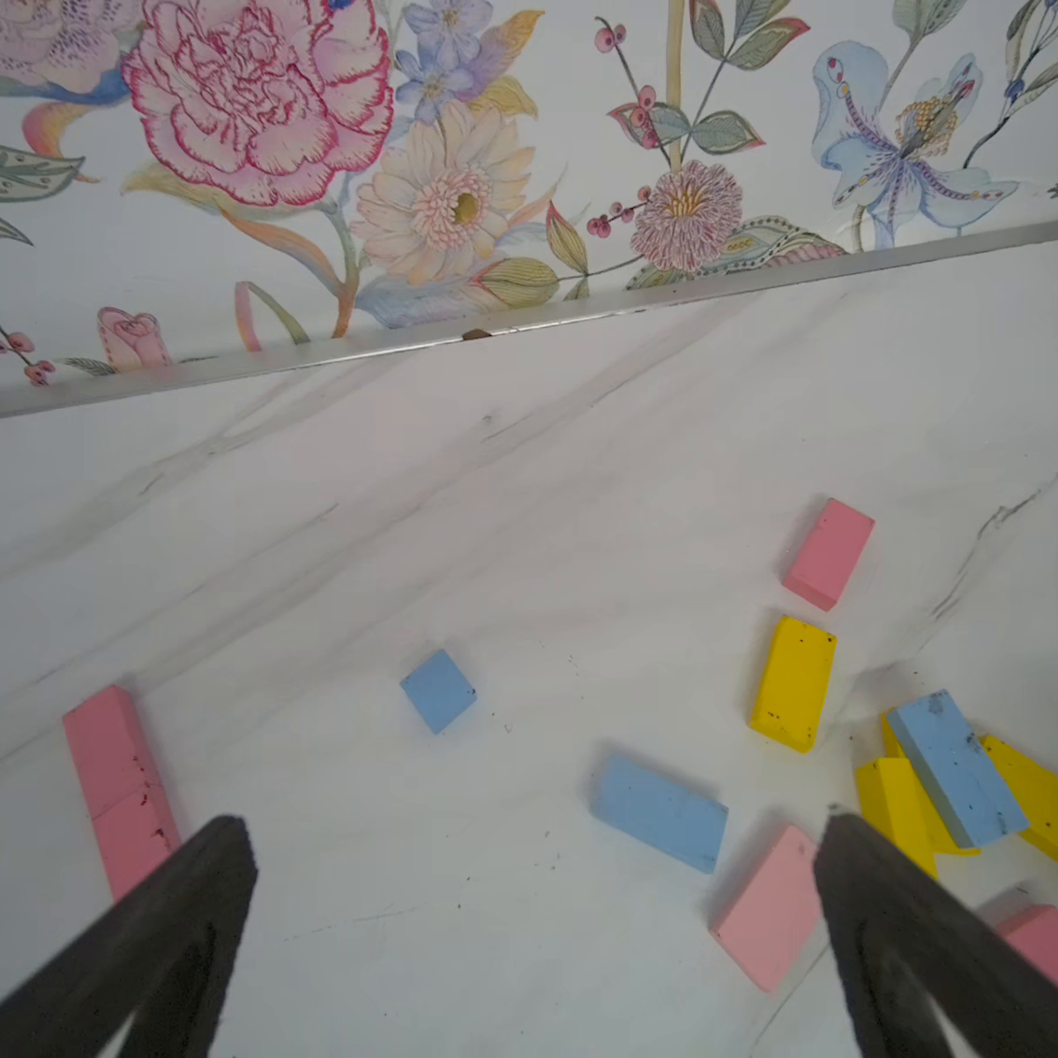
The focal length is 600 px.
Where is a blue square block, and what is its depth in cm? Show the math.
Position in the image: (647, 806)
Endpoints: (599, 781), (720, 842)
Span in pixels = √((720 - 599)² + (842 - 781)²) = 136 px
Real span ≈ 6.1 cm
Depth = focal length × real span / span in pixels = 600 × 6.1 / 136 = 26.9 cm
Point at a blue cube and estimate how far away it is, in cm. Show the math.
Position in the image: (971, 795)
Endpoints: (925, 789), (986, 754)
Span in pixels = √((986 - 925)² + (789 - 754)²) = 70 px
Real span ≈ 3.3 cm
Depth = focal length × real span / span in pixels = 600 × 3.3 / 70 = 28.3 cm
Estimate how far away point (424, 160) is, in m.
0.41
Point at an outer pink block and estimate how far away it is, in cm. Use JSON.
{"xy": [765, 927], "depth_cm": 26.1}
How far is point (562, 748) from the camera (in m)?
0.31
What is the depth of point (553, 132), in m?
0.41
